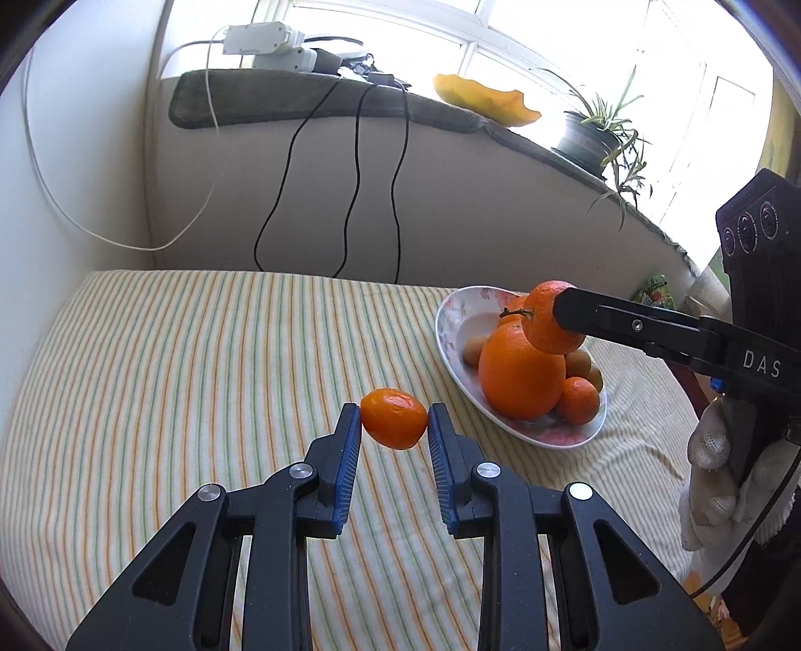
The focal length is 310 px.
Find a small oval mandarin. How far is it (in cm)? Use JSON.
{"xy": [394, 418], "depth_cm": 11.6}
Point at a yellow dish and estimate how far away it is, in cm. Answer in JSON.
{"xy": [486, 100], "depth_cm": 33.4}
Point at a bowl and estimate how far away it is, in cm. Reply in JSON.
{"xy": [453, 321], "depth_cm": 25.4}
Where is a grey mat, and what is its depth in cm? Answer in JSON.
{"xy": [301, 95], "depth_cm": 27.5}
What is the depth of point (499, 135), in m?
0.362
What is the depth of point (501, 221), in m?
0.473
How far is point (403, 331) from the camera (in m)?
0.263
